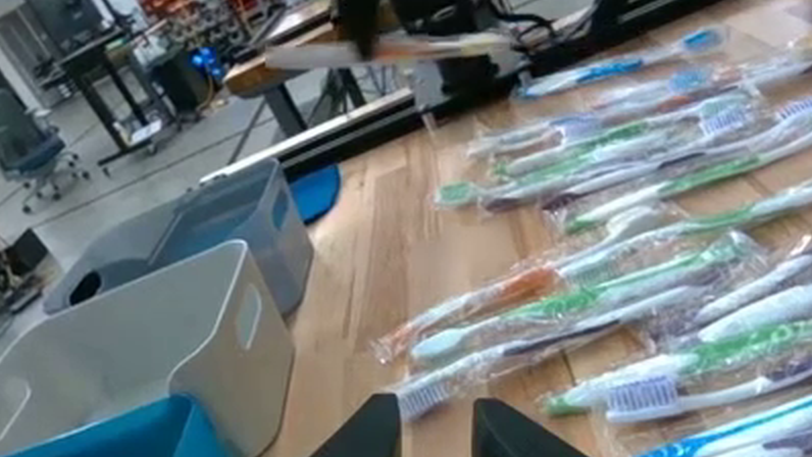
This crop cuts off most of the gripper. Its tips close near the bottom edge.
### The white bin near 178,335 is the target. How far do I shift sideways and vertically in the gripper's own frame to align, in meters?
Left 0.164 meters and down 0.119 meters.

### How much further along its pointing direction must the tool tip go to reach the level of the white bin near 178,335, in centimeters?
Approximately 35.9 centimeters.

